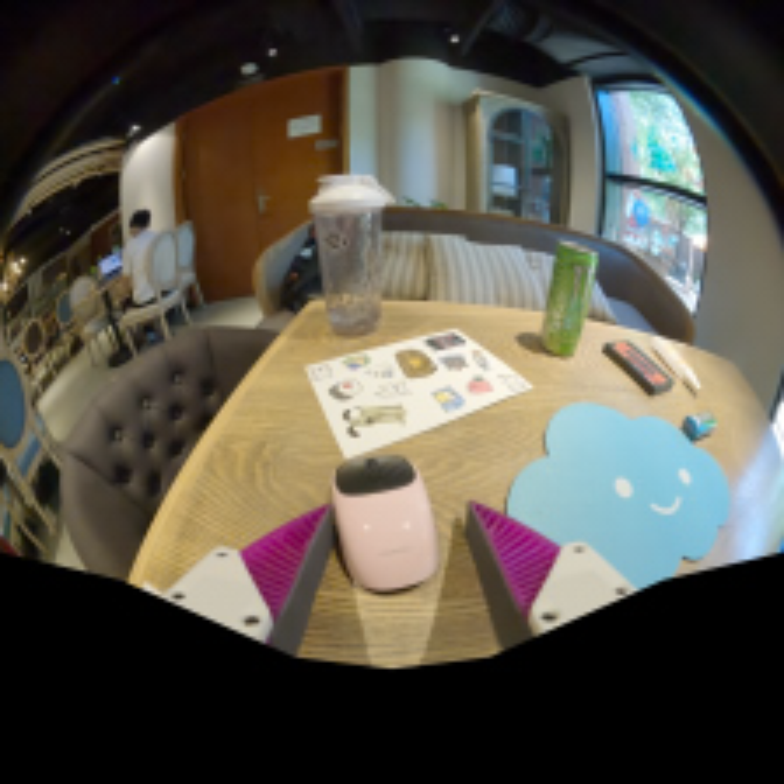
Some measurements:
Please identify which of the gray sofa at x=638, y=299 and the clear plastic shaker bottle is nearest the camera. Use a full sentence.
Looking at the gray sofa at x=638, y=299 and the clear plastic shaker bottle, what sits nearer the lens is the clear plastic shaker bottle.
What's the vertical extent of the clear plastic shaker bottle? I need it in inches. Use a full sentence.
The clear plastic shaker bottle rises 8.2 in from the table.
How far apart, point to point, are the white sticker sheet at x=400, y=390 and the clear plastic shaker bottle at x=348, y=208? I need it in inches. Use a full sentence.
The vector from the white sticker sheet at x=400, y=390 to the clear plastic shaker bottle at x=348, y=208 has a length of 8.4 in.
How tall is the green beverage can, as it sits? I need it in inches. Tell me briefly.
The green beverage can rises 5.6 in from the table.
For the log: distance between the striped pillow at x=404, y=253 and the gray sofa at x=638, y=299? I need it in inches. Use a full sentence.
The vector from the striped pillow at x=404, y=253 to the gray sofa at x=638, y=299 has a length of 45.5 in.
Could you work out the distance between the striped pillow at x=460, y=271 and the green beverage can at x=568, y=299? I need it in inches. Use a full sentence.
The striped pillow at x=460, y=271 and the green beverage can at x=568, y=299 sit about 32.0 in from each other.
